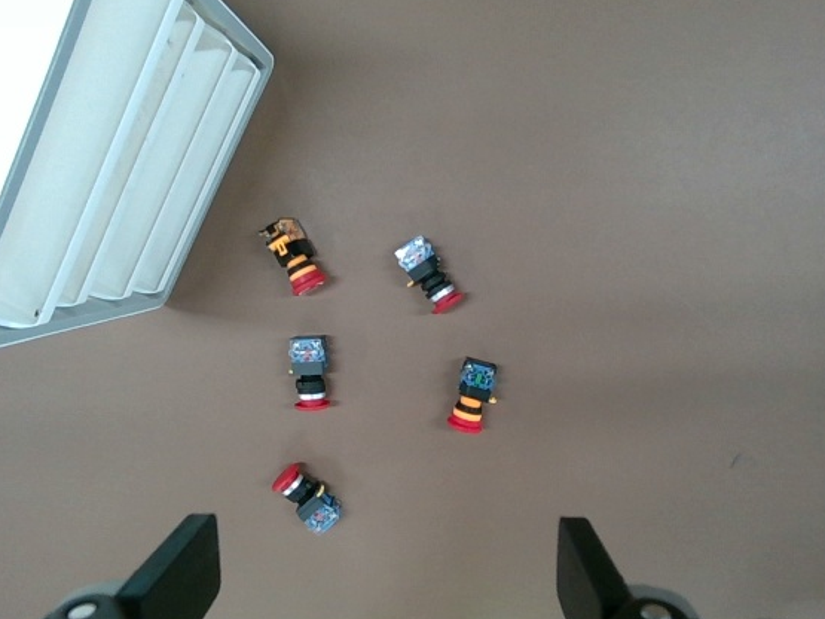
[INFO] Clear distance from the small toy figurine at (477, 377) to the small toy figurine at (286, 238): 167 millimeters
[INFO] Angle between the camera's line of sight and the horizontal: 82°
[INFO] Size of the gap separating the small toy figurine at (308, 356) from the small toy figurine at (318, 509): 69 millimeters
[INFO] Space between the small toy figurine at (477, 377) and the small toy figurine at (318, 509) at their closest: 160 millimeters
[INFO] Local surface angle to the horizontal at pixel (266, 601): 0°
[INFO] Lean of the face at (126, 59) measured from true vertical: 3°
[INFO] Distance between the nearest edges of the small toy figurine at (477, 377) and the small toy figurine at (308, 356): 129 millimeters
